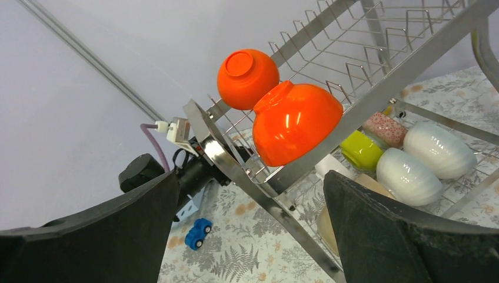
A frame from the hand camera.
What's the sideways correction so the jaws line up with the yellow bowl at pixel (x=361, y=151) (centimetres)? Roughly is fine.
Right: 23 centimetres
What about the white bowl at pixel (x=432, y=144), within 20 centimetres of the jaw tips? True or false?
False
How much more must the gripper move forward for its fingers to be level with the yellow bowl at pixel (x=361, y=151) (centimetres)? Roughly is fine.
24 centimetres
